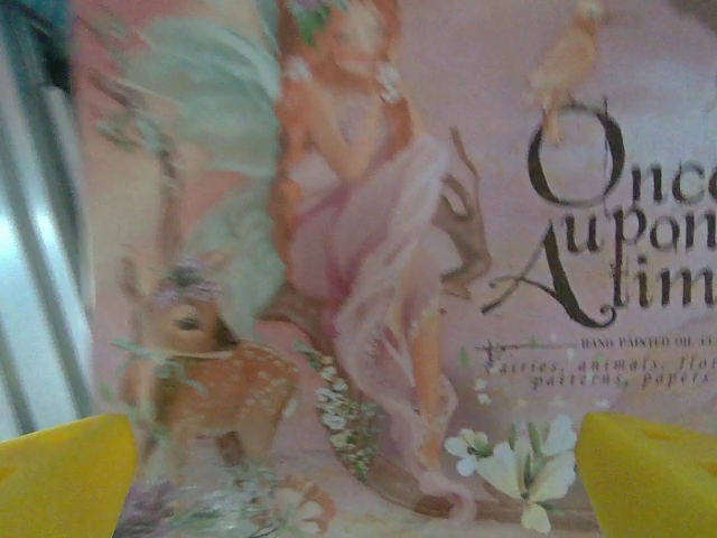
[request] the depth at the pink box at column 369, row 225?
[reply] Roughly 0.125 meters.
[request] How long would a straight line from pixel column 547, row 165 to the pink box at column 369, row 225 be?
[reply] Roughly 0.053 meters.
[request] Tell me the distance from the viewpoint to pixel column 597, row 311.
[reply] Roughly 0.125 meters.
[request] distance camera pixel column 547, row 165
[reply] Roughly 0.123 meters.
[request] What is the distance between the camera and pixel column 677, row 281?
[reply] Roughly 0.124 meters.
